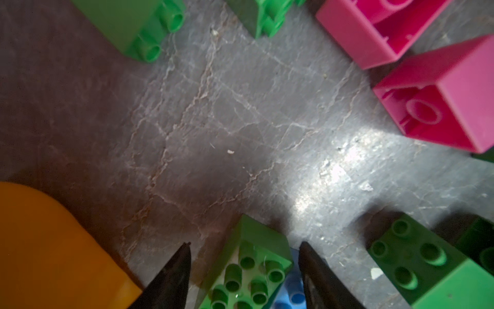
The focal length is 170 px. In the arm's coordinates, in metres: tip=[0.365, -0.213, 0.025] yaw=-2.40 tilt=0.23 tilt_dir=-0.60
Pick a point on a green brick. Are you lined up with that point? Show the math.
Green brick: pixel (248, 267)
Going straight down, the gripper lands at: (243, 253)
Gap right in the picture ≈ 0.003 m
Gap up in the picture ≈ 0.000 m
Picture right, in the arm's axes = (cos(yaw), sin(yaw)) = (cos(-2.40), sin(-2.40)) = (-0.737, -0.675)
Picture up, in the arm's axes = (-sin(yaw), cos(yaw)) = (0.675, -0.737)
Move = gap right × picture right + gap up × picture up = 0.003 × (-0.737, -0.675) + 0.000 × (0.675, -0.737) = (-0.002, -0.002) m
Target = tip + move = (0.365, -0.213) + (-0.002, -0.002) = (0.363, -0.215) m
Length of the move = √((-0.002)² + (-0.002)²) = 0.003 m
Lined up (within 0.02 m)? 0.003 < 0.02, so yes
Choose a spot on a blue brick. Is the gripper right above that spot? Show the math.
Blue brick: pixel (291, 295)
Going straight down, the gripper lands at: (243, 253)
Gap right in the picture ≈ 0.026 m
Gap up in the picture ≈ -0.020 m
Picture right, in the arm's axes = (cos(yaw), sin(yaw)) = (cos(-2.40), sin(-2.40)) = (-0.737, -0.675)
Picture up, in the arm's axes = (-sin(yaw), cos(yaw)) = (0.675, -0.737)
Move = gap right × picture right + gap up × picture up = 0.026 × (-0.737, -0.675) + (-0.020) × (0.675, -0.737) = (-0.033, -0.003) m
Target = tip + move = (0.365, -0.213) + (-0.033, -0.003) = (0.332, -0.216) m
Length of the move = √((-0.033)² + (-0.003)²) = 0.033 m
Lined up (within 0.02 m)? 0.033 ≥ 0.02, so no
